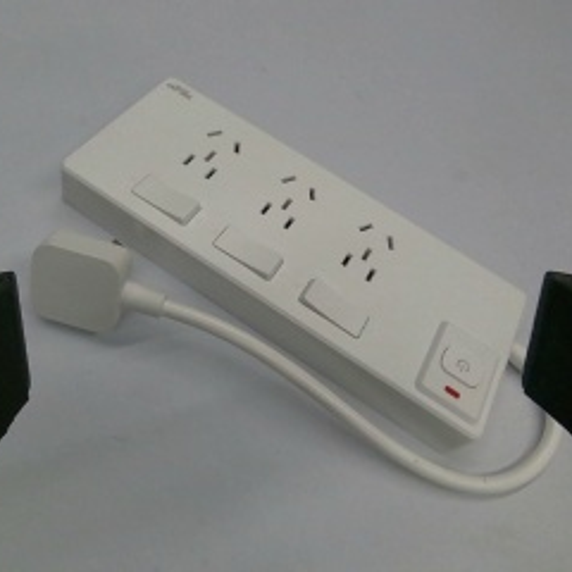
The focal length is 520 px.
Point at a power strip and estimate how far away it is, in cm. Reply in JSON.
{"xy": [361, 294], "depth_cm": 23.0}
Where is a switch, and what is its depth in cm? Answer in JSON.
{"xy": [241, 249], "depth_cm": 22.7}
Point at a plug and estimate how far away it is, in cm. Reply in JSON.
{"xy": [84, 291], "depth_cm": 20.5}
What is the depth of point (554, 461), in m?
0.236
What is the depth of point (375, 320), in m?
0.224
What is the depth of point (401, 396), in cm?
21.2
